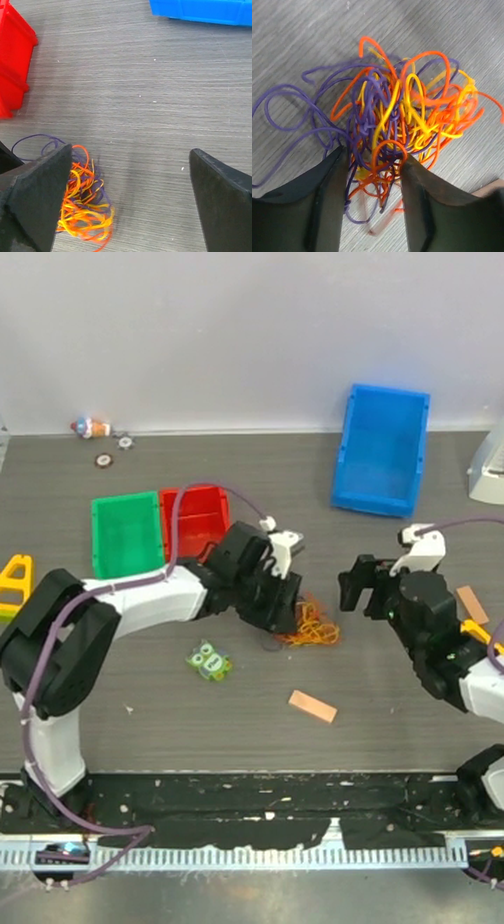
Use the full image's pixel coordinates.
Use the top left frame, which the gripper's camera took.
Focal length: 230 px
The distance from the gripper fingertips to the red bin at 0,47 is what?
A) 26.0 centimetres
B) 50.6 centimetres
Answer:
A) 26.0 centimetres
